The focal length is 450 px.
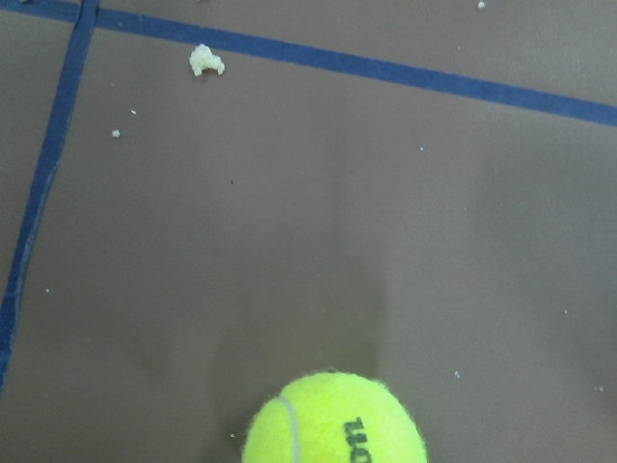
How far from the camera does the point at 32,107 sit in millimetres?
209

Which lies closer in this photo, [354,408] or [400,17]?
[354,408]

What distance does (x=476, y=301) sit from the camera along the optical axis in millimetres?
204

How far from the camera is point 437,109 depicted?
21.2 cm

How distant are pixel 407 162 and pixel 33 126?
17.5 cm

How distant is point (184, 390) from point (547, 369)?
0.534ft

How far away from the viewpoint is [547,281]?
20.5 cm

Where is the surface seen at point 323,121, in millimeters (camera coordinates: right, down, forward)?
(7, -53, 211)

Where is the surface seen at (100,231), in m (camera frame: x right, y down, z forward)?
(-0.095, -0.001, 0.205)

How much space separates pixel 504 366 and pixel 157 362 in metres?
0.155

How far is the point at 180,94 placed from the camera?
0.210 metres

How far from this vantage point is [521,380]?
0.201 m

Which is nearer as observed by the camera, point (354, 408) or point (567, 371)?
point (354, 408)

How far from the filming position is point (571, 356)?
0.202 metres

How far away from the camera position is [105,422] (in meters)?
0.197

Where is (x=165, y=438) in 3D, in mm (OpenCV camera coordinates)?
(-63, 90, 197)

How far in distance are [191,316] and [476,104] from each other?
16.5 centimetres

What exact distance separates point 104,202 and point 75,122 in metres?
0.040

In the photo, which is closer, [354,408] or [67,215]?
[354,408]

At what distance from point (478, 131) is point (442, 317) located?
8.9cm

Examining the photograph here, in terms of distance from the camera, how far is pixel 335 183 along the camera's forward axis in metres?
0.208
